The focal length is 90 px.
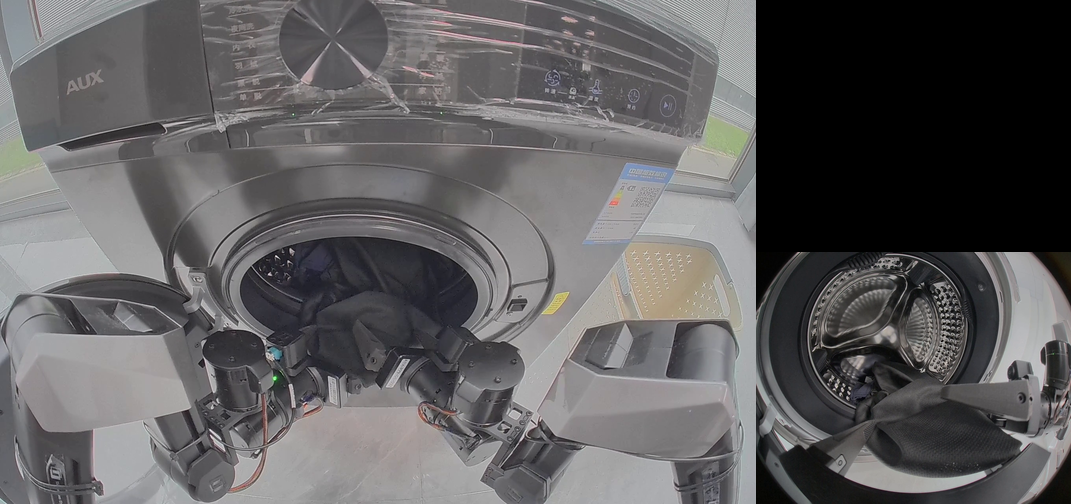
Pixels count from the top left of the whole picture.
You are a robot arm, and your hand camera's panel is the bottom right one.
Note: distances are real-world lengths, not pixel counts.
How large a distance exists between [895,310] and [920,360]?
25.2 cm

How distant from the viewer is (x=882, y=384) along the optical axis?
0.628ft

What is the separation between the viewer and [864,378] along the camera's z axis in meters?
0.342

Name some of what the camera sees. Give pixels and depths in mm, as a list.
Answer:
- perforated steel drum (887, 317): 235 mm

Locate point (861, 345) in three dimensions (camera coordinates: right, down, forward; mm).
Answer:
(-180, -111, 257)

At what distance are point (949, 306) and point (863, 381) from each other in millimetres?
465

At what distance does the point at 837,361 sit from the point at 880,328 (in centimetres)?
19.7

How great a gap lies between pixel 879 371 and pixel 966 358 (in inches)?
8.55

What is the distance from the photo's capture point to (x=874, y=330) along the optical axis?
9.44 inches

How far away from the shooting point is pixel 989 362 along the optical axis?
13.2 centimetres

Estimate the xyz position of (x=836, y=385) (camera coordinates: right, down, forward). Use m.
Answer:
(-0.265, 0.024, 0.231)

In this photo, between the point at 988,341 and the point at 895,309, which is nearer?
the point at 988,341

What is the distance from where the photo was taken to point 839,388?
235 mm

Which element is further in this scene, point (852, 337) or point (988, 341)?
point (852, 337)

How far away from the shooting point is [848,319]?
0.658 feet

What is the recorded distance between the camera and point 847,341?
0.755 ft

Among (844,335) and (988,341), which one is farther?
(844,335)

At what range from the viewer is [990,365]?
0.134 m
